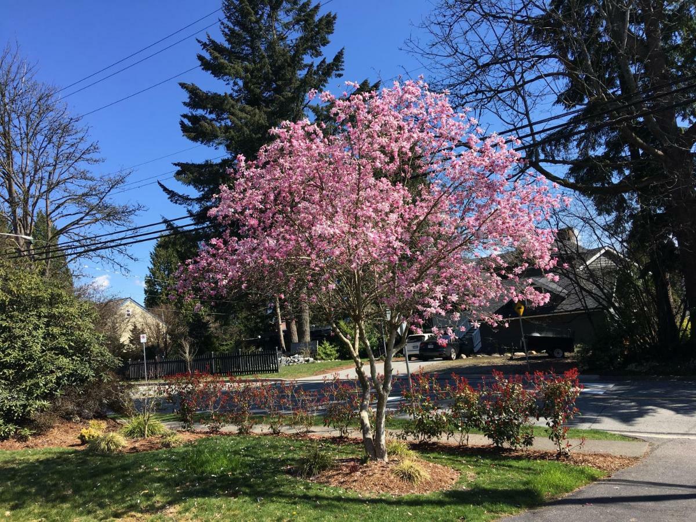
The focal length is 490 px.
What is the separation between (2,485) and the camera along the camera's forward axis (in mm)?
6781

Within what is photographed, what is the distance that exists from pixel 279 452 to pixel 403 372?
13.5m

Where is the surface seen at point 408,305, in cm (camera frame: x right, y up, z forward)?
(78, -57, 634)

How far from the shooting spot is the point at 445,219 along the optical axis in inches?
253

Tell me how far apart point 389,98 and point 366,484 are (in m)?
5.14

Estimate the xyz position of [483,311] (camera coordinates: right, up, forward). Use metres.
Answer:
(2.14, -0.79, 7.77)

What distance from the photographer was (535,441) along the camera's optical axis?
27.2 ft

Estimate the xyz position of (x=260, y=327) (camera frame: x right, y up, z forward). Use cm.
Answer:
(-737, -561, 4147)

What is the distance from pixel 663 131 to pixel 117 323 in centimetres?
3433

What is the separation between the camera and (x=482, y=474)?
6.52m

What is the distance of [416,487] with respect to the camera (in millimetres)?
6004

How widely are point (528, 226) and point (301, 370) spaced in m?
19.5

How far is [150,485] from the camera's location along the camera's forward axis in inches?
250

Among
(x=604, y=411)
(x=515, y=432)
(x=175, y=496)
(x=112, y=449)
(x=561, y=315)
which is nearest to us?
(x=175, y=496)

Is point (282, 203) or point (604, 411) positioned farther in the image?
point (604, 411)

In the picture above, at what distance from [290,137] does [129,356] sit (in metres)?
34.0

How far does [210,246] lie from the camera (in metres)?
8.41

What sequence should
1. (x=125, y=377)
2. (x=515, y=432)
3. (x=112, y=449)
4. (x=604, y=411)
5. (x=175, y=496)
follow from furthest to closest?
(x=125, y=377)
(x=604, y=411)
(x=112, y=449)
(x=515, y=432)
(x=175, y=496)

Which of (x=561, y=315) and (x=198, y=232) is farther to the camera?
(x=198, y=232)

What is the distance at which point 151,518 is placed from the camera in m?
5.31

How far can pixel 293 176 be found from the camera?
660 cm

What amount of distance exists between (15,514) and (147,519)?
5.80 ft

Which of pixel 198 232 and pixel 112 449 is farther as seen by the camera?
pixel 198 232
